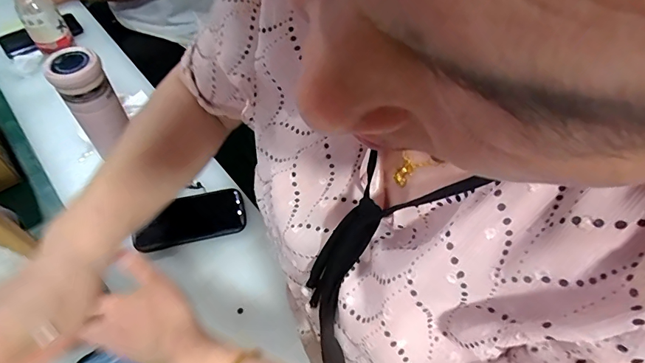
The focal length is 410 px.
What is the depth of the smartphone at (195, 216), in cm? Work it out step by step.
Opposite edges: (132, 236), (245, 210)
Real span across the line of sight ≈ 17.7 cm
Span in the image = √((245 - 132)² + (236 - 210)²) = 116 px
Distance = focal length · real span / span in the image = 410 · 17.7 / 116 = 62.6 cm
